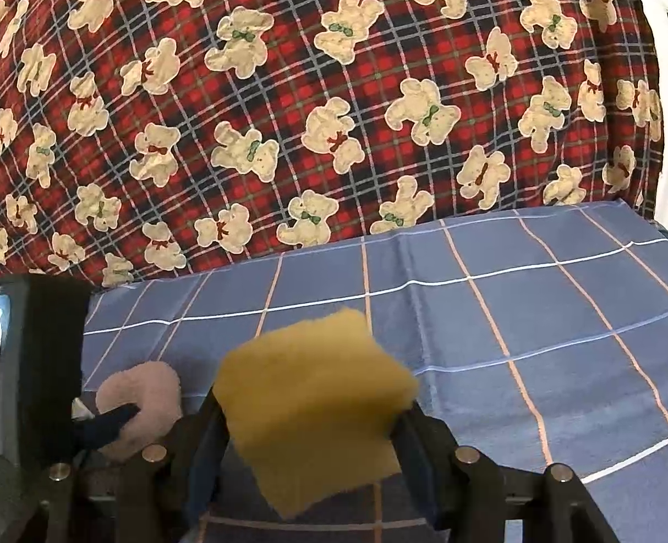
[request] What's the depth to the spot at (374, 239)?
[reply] about 35.6 centimetres
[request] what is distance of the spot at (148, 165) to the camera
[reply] about 31.7 centimetres
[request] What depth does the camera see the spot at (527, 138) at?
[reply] about 30.6 centimetres
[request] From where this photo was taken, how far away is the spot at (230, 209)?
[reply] about 36.1 centimetres
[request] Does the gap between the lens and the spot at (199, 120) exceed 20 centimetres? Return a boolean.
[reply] true
